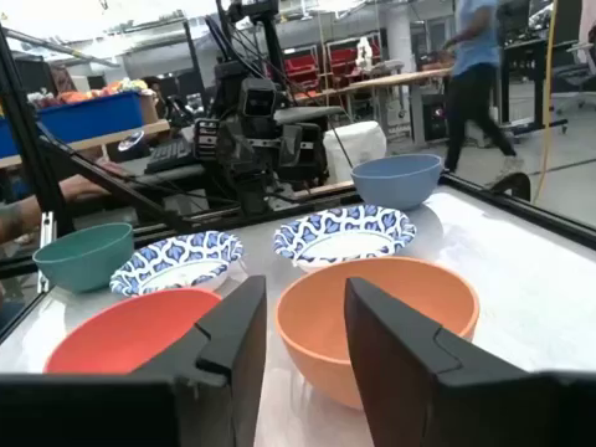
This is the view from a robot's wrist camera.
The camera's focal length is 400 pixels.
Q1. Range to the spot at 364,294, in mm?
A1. 91 mm.

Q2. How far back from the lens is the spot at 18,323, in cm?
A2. 56.0 cm.

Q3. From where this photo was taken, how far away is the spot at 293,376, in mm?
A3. 367 mm.

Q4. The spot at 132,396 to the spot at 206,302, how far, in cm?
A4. 35.6 cm.

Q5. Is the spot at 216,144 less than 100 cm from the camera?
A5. Yes.

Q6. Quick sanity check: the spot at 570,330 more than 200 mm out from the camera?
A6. Yes.

